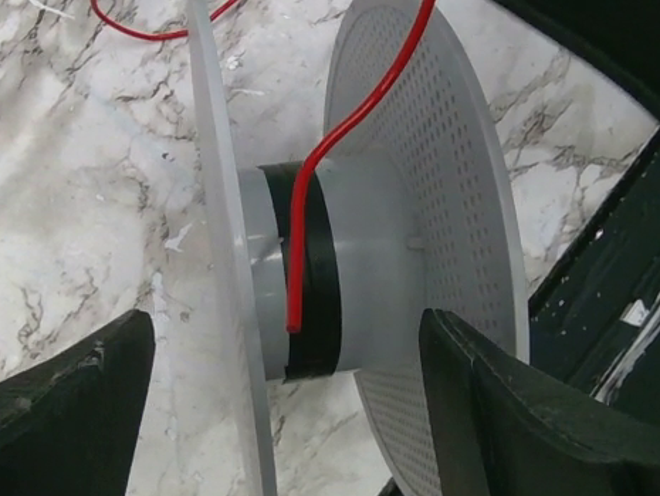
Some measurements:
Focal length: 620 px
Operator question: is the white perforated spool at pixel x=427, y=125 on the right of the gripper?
yes
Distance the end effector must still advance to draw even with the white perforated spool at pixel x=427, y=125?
7 cm
